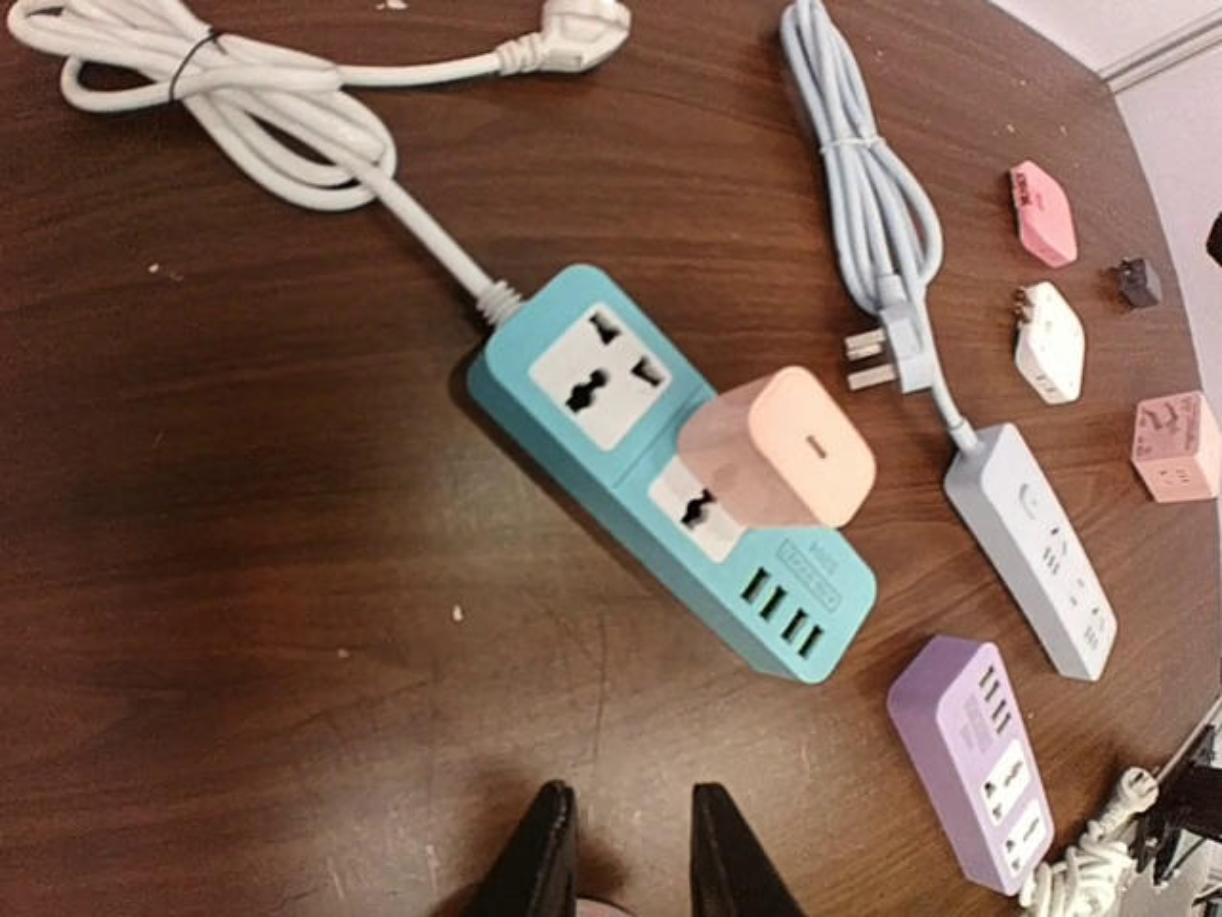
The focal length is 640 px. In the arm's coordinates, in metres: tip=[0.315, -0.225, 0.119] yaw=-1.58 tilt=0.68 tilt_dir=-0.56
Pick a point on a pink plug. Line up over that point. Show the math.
Pink plug: pixel (774, 447)
Where the gripper would land: (496, 686)
Offset right in the picture ≈ 0.054 m
Offset up in the picture ≈ 0.069 m
Picture right, in the arm's axes = (cos(yaw), sin(yaw)) = (cos(-1.58), sin(-1.58)) = (-0.009, -1.000)
Picture up, in the arm's axes = (-sin(yaw), cos(yaw)) = (1.000, -0.009)
Move = offset right · picture right + offset up · picture up = 0.054 · (-0.009, -1.000) + 0.069 · (1.000, -0.009) = (0.069, -0.055) m
Target = tip + move = (0.315, -0.225) + (0.069, -0.055) = (0.384, -0.280) m
Distance to move = √(0.069² + (-0.055)²) = 0.088 m
Lined up already (within 0.02 m)? 0.088 ≥ 0.02, so no
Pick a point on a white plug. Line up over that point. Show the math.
White plug: pixel (1051, 354)
Where the gripper would land: (496, 686)
Offset right in the picture ≈ 0.304 m
Offset up in the picture ≈ 0.156 m
Picture right, in the arm's axes = (cos(yaw), sin(yaw)) = (cos(-1.58), sin(-1.58)) = (-0.009, -1.000)
Picture up, in the arm's axes = (-sin(yaw), cos(yaw)) = (1.000, -0.009)
Move = offset right · picture right + offset up · picture up = 0.304 · (-0.009, -1.000) + 0.156 · (1.000, -0.009) = (0.153, -0.305) m
Target = tip + move = (0.315, -0.225) + (0.153, -0.305) = (0.468, -0.530) m
Distance to move = √(0.153² + (-0.305)²) = 0.341 m
Lined up already (within 0.02 m)? 0.341 ≥ 0.02, so no
